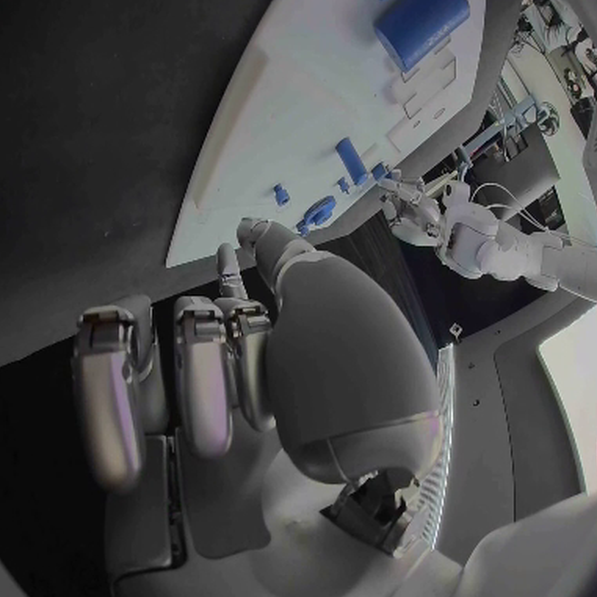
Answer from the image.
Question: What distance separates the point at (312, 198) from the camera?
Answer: 29.7 centimetres

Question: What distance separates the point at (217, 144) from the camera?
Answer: 11.0 centimetres

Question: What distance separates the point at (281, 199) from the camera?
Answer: 18.2 centimetres

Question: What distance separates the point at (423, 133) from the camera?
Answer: 27.7 centimetres

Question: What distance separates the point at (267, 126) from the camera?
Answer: 11.3 centimetres

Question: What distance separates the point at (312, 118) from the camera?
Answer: 13.0 centimetres

